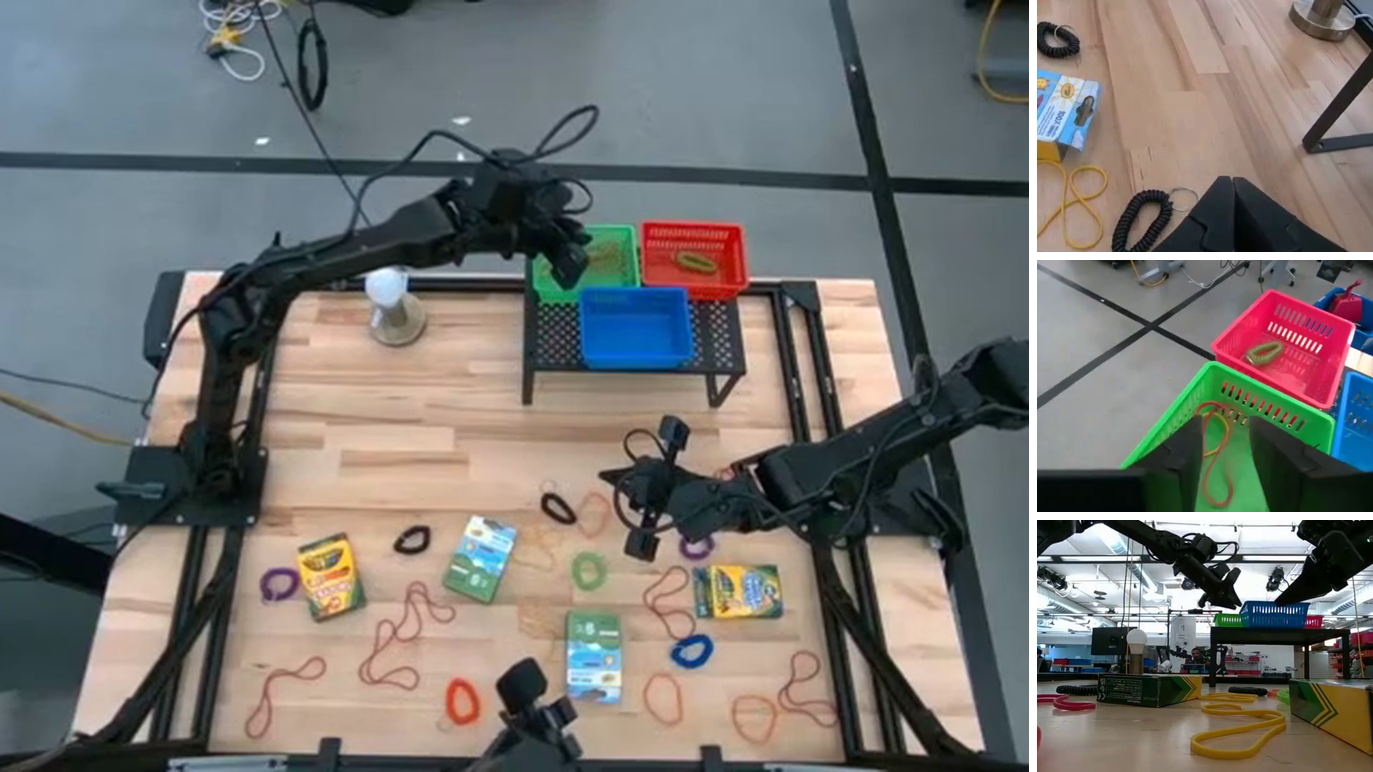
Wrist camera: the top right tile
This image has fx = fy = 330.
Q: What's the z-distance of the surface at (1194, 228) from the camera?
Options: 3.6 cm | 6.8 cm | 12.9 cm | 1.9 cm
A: 6.8 cm
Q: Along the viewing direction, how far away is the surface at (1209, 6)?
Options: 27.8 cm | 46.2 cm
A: 46.2 cm
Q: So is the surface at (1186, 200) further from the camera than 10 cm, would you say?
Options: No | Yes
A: Yes
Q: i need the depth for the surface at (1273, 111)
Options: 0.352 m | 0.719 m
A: 0.352 m
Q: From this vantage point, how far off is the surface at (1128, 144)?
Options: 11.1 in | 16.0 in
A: 11.1 in
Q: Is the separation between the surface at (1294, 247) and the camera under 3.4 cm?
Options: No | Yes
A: No
